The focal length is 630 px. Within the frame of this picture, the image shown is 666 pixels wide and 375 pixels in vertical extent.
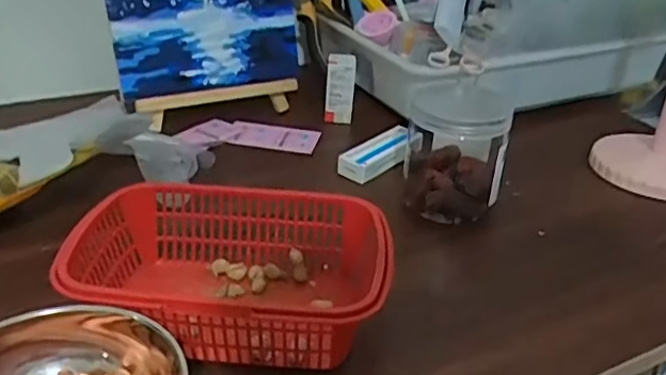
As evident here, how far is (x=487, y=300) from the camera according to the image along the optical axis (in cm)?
47.3

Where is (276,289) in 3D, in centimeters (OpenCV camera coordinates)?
(-4.1, 7.4, 45.8)

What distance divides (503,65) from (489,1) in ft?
0.226

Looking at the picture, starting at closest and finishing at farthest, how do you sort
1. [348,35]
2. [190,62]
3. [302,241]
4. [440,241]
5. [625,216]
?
[302,241] < [440,241] < [625,216] < [190,62] < [348,35]

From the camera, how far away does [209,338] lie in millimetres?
375

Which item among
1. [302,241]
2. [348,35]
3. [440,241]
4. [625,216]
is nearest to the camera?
[302,241]

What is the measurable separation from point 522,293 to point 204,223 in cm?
24.8

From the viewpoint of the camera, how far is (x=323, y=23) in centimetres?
74.6

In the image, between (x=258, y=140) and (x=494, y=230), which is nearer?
(x=494, y=230)

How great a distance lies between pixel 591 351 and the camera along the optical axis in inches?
16.32

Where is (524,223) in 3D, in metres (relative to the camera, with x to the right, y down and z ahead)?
(0.169, 0.032, 0.553)

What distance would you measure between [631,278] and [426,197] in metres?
0.176

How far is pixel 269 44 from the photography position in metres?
0.673

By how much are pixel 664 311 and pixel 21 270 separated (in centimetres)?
47.5

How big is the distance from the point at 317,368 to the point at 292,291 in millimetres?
78

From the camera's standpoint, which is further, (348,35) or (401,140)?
(348,35)

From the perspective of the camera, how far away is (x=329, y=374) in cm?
39.3

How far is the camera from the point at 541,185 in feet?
2.018

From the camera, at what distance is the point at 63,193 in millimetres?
544

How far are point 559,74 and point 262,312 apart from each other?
51.5 centimetres

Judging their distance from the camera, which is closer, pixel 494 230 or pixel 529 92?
pixel 494 230

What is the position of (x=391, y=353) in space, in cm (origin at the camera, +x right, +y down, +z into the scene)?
(3.8, 10.9, 41.1)

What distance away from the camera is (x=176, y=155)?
58.3 centimetres
